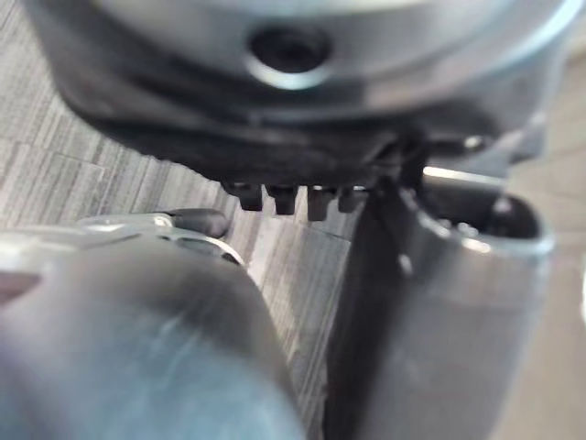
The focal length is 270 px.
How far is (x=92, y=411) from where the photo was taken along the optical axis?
6.9cm

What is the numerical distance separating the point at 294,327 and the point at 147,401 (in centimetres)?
55.5

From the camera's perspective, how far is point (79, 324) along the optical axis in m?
0.092

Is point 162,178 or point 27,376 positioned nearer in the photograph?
point 27,376

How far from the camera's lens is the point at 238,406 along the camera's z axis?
0.320 ft

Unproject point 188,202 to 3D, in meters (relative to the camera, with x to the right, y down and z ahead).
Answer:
(-0.235, -0.064, 0.549)

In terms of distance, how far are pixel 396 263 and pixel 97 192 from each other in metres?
0.629

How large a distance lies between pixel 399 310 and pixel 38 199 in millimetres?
685

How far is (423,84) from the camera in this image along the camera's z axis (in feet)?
0.144

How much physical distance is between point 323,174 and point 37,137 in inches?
26.61

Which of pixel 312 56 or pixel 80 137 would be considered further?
pixel 80 137

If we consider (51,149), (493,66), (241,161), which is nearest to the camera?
(493,66)

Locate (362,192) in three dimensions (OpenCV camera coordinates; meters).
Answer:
(0.021, -0.016, 0.102)

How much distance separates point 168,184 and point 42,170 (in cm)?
22.0

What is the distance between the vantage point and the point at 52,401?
0.068 m

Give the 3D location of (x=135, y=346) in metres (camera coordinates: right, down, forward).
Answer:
(-0.058, 0.039, 0.094)

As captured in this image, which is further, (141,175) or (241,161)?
(141,175)

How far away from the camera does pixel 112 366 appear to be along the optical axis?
8.2cm

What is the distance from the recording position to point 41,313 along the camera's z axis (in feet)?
0.295

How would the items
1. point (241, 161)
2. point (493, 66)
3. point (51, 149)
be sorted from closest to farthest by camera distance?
point (493, 66)
point (241, 161)
point (51, 149)

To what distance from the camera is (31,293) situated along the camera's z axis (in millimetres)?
97

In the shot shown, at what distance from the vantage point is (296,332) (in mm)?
611

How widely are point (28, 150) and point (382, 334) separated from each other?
0.706 meters
